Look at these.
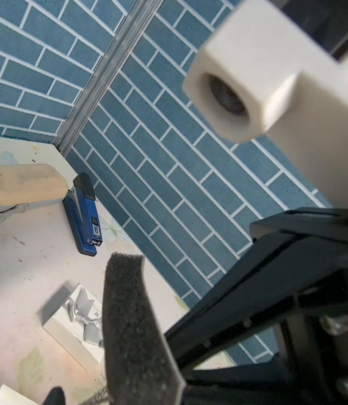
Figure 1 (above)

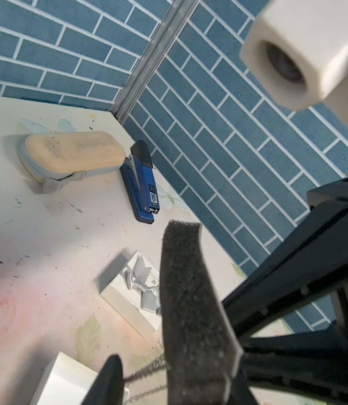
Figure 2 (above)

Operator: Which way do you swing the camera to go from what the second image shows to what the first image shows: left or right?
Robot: right
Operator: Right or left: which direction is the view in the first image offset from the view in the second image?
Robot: right
